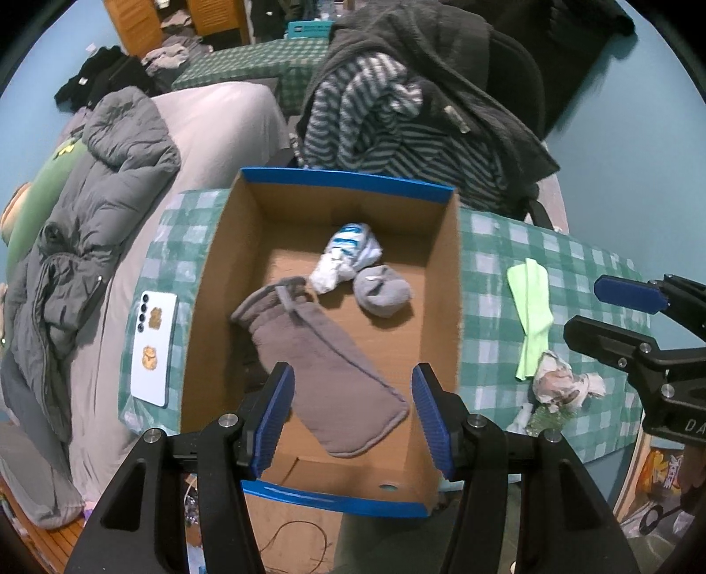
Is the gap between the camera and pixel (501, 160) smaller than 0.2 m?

No.

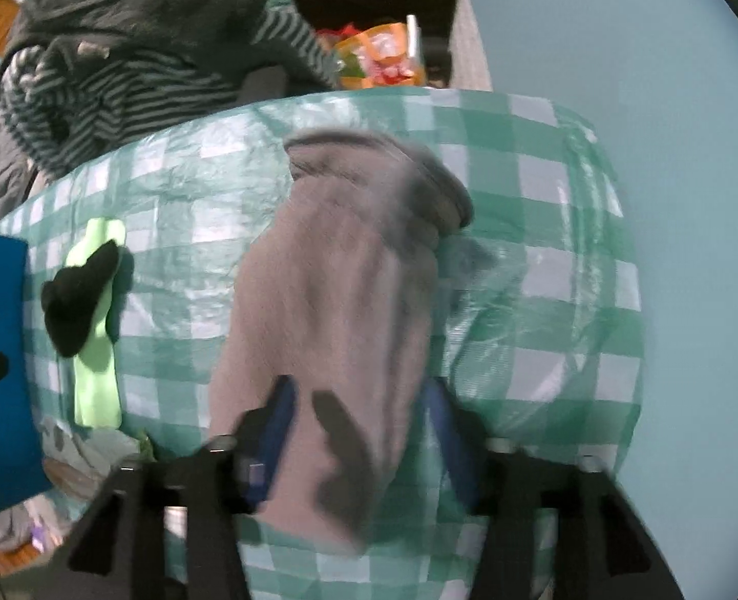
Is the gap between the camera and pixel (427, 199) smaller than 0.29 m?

Yes.

